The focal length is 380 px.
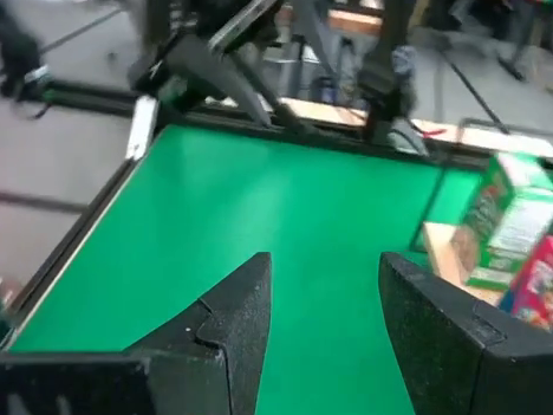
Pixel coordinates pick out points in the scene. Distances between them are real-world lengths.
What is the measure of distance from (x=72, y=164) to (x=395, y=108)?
73.51 inches

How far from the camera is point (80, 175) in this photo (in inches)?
76.97

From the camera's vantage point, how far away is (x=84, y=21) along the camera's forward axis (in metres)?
3.09

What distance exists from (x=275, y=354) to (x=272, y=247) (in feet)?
0.46

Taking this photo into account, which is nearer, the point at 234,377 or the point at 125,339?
the point at 234,377

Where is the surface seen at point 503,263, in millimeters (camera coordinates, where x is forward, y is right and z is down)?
(353, 216, 53)

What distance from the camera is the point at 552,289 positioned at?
250 mm

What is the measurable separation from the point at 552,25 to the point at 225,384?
17.480 feet

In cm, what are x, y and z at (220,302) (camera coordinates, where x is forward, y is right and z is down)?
(7.4, -1.1, 1.8)

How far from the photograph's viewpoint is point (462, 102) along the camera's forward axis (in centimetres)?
296.6

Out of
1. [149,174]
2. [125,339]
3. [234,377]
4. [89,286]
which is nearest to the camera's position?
[234,377]

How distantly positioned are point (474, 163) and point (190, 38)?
22.47 inches

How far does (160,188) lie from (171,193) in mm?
20

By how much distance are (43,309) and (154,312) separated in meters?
0.10

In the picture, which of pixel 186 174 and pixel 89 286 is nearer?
pixel 89 286

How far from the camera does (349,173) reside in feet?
2.01

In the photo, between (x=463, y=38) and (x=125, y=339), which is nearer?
(x=125, y=339)

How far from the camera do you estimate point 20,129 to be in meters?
2.24

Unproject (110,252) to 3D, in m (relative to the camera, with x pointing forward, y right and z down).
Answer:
(0.433, -0.181, 0.049)

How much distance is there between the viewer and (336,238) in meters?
0.49

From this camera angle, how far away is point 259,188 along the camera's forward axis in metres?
0.56

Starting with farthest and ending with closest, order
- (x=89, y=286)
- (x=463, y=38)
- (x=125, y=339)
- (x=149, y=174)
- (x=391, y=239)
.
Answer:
(x=463, y=38) → (x=149, y=174) → (x=391, y=239) → (x=89, y=286) → (x=125, y=339)

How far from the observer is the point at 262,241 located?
18.48 inches
